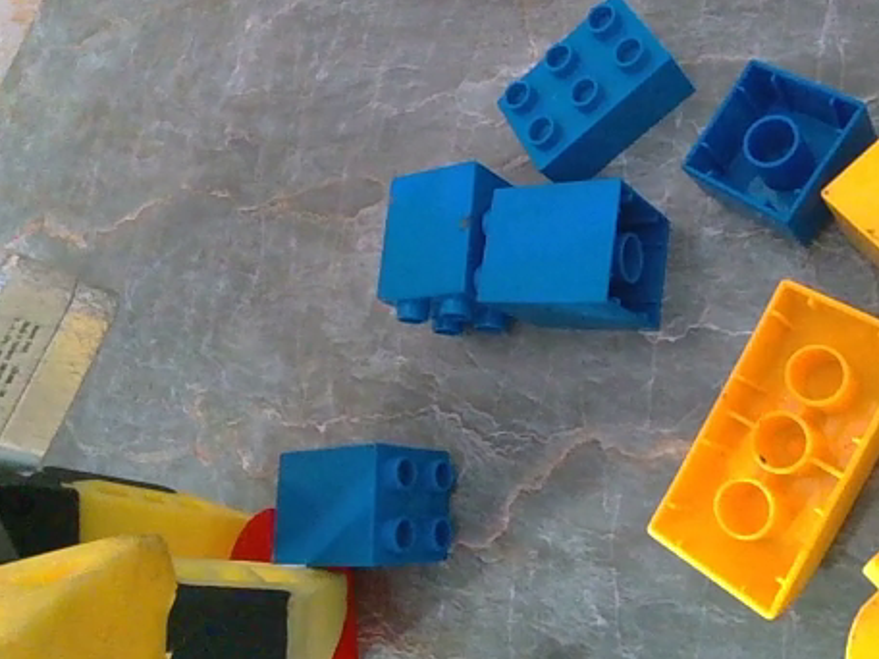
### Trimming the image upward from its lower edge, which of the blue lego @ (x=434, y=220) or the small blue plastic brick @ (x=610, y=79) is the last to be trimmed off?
the small blue plastic brick

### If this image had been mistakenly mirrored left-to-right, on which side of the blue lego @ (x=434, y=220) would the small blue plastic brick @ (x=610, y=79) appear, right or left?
left

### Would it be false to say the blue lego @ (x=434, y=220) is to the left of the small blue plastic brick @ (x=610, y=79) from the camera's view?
no

